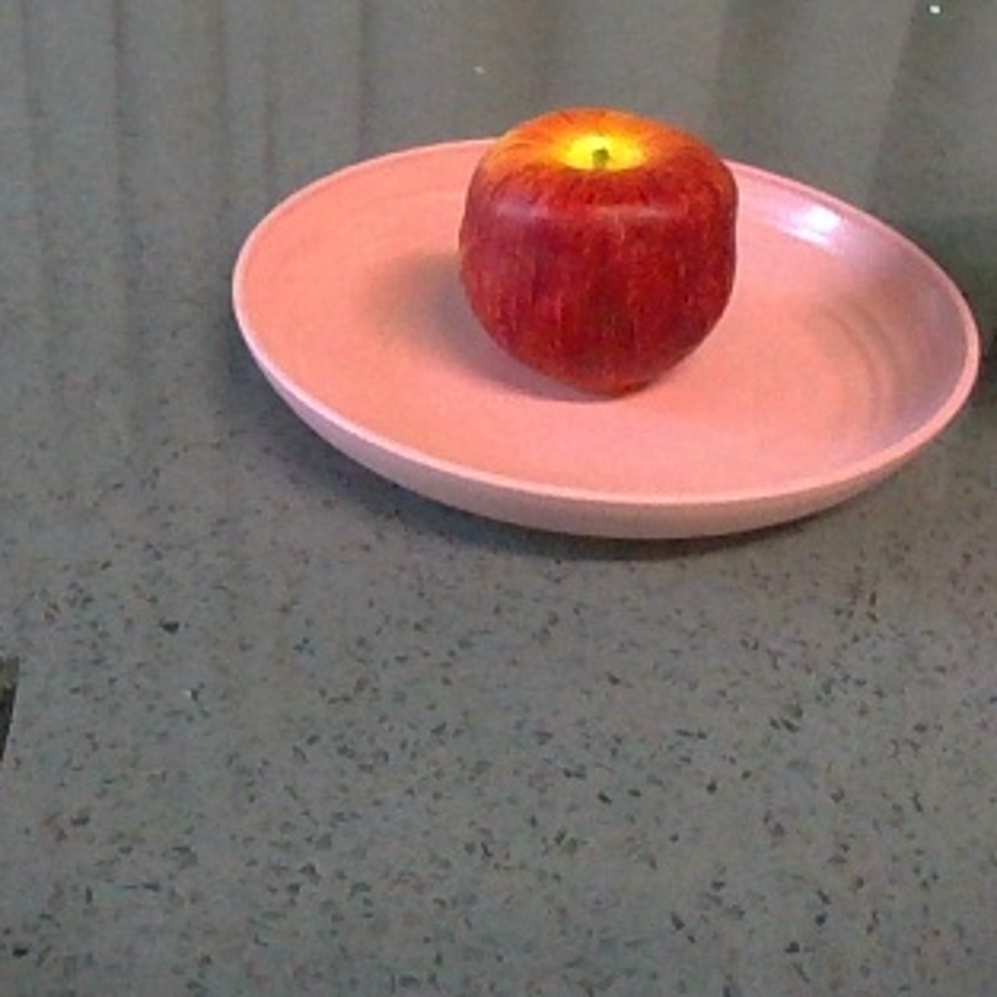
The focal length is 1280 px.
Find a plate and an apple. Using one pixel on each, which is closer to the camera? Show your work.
Plate: at (826, 383), depth ≈ 34.0 cm
Apple: at (594, 253), depth ≈ 30.3 cm
Comparison: 30.3 < 34.0
Closer to the camera: apple
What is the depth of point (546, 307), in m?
0.312
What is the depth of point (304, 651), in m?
0.256
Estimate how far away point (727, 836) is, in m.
0.219
